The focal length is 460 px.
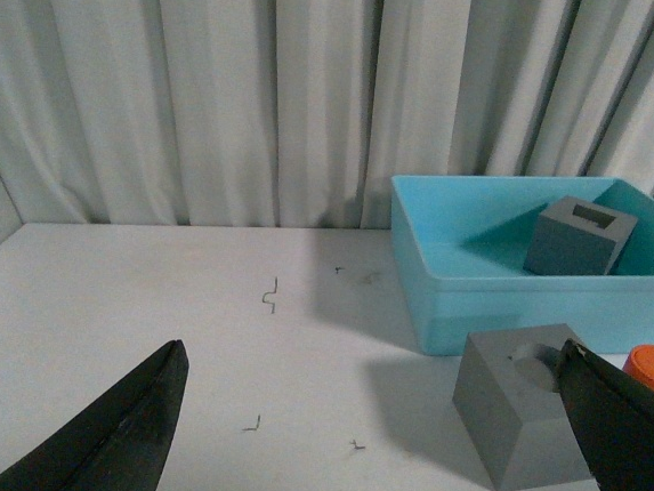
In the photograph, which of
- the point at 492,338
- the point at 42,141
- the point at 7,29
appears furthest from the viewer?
the point at 42,141

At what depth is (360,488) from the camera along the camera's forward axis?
1.122 feet

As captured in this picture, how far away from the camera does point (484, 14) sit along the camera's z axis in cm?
53.2

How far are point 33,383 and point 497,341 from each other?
420 millimetres

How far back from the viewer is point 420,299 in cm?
44.5

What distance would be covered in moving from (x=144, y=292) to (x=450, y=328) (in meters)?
0.352

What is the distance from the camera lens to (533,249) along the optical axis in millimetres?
575

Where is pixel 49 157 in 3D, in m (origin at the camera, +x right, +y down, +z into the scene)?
(-0.376, -0.120, 0.610)

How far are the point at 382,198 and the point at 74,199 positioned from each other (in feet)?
1.463

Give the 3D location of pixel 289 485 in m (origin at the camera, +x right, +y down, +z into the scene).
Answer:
(-0.029, 0.183, 0.343)

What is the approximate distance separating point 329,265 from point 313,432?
0.824 ft

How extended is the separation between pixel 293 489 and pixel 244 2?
48.5 centimetres

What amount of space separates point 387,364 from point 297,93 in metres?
0.330

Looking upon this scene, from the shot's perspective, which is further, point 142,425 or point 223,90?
point 223,90

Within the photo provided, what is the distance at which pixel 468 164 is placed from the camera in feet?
2.094

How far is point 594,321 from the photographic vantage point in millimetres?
437

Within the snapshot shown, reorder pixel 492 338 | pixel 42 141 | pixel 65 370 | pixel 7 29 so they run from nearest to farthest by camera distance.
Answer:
pixel 492 338 < pixel 65 370 < pixel 7 29 < pixel 42 141

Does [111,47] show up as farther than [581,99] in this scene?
No

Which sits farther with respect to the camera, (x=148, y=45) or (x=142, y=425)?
(x=148, y=45)

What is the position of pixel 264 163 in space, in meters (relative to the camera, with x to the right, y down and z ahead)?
(-0.085, -0.110, 0.614)

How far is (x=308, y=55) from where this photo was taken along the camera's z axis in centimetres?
52.0

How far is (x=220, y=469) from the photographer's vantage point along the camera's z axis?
35.2 cm

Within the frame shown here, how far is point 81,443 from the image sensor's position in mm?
67
